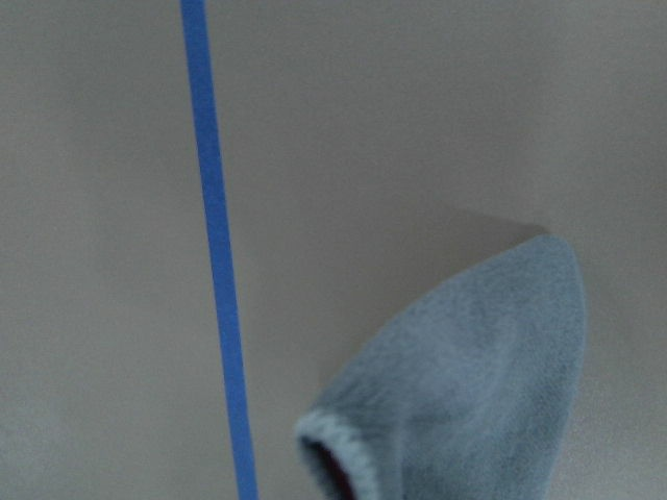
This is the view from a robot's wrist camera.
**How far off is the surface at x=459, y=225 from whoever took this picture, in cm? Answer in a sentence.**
It's roughly 19.6 centimeters from the lens.

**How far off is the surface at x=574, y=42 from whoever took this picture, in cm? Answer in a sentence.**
It's roughly 17.8 centimeters from the lens.

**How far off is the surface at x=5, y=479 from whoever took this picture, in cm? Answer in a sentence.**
It's roughly 24.7 centimeters from the lens.

